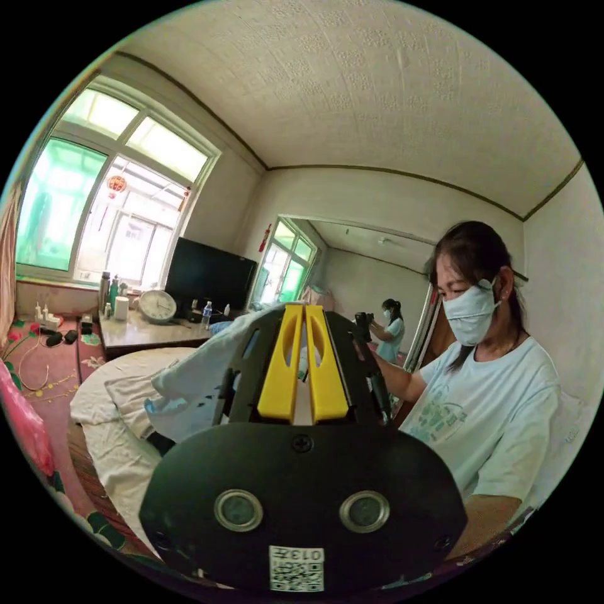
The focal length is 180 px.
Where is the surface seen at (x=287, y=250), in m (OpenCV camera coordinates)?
(-0.291, -1.020, 3.053)

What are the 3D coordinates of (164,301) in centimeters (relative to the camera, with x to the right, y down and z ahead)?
(-116.7, -5.2, 120.2)

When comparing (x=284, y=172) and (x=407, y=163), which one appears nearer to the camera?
(x=407, y=163)

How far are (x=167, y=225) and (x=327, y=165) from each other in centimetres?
176.6

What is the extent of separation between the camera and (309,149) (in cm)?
136.1

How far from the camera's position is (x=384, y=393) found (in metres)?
0.067

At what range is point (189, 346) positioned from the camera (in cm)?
105.4

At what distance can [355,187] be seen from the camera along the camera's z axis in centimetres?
148.1

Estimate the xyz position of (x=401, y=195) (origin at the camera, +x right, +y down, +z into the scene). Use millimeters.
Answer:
(917, -1052, 1335)

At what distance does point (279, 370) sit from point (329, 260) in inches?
170.74

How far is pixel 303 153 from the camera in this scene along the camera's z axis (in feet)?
4.695

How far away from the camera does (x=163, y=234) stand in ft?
4.285

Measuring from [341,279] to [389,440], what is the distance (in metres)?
4.229

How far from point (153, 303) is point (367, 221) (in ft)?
6.490

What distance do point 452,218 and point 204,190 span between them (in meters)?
2.350

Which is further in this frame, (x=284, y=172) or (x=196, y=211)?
(x=284, y=172)

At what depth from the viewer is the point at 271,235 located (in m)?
1.825

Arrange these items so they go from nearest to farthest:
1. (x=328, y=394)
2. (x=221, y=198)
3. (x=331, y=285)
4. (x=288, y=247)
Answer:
(x=328, y=394) < (x=221, y=198) < (x=288, y=247) < (x=331, y=285)

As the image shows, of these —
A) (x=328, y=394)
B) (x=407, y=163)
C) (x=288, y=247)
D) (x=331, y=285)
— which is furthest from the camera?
(x=331, y=285)

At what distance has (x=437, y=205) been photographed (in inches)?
47.73

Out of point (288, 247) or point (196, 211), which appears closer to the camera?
point (196, 211)

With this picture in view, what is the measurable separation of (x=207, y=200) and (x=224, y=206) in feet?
0.735

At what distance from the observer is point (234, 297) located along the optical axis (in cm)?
175.1
